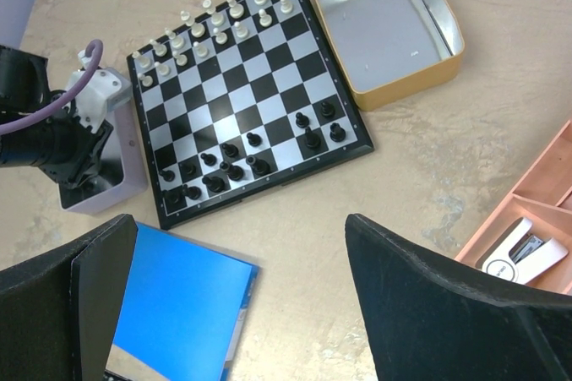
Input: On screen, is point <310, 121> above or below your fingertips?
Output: above
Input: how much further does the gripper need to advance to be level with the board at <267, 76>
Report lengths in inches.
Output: 12.5 inches
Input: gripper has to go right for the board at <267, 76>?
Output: yes
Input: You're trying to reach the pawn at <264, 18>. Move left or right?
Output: right
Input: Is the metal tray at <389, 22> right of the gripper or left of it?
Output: right
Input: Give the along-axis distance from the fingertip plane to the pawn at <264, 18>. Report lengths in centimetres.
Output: 39.1 centimetres
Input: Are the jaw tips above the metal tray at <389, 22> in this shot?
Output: no
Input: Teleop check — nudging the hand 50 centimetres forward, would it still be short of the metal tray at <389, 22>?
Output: no
